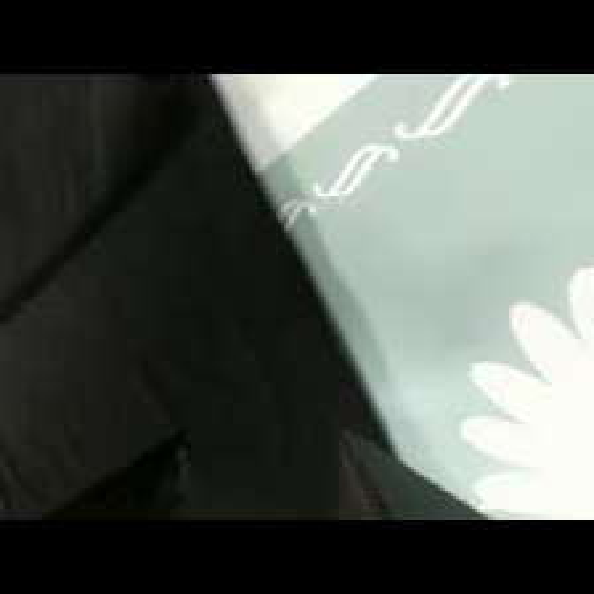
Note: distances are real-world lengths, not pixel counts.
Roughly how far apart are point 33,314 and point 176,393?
0.125 m

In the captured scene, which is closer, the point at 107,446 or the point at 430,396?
the point at 430,396

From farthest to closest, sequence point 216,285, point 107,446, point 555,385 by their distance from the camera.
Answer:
point 107,446
point 216,285
point 555,385

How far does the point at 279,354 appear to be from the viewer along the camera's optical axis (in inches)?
9.83

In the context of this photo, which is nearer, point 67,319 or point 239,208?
point 239,208

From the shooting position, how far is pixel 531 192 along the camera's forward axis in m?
0.163

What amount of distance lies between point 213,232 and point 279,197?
0.130ft

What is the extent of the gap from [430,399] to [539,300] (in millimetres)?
52

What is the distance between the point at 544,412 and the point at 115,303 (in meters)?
0.210

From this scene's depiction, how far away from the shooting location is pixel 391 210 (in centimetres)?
19.5

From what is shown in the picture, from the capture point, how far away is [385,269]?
204 millimetres

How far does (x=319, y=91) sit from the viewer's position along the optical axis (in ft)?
0.647

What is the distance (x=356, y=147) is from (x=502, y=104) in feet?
0.153

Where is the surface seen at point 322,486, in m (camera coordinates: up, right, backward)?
(-0.067, 0.028, -0.261)

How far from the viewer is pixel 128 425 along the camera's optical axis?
348 mm

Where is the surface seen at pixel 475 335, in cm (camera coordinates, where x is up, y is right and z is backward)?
(-0.2, 6.7, -18.8)

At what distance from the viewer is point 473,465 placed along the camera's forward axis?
206 mm

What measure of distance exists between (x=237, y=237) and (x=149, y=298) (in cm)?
7.1

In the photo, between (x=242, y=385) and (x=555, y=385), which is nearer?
(x=555, y=385)

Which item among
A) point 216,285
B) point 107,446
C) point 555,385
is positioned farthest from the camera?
point 107,446

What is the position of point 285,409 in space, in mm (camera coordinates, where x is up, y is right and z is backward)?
(-34, 12, -260)

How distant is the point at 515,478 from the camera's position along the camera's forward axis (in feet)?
0.643

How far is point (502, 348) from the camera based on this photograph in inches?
7.24
